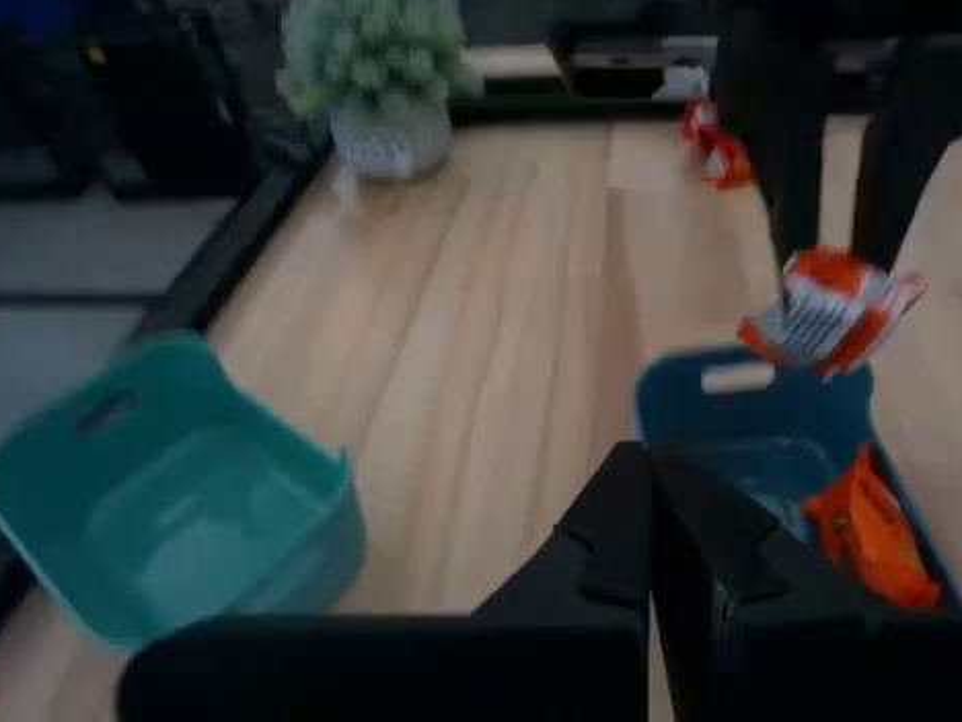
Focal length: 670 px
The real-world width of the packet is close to 31 millimeters.
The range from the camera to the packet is 175 millimeters.
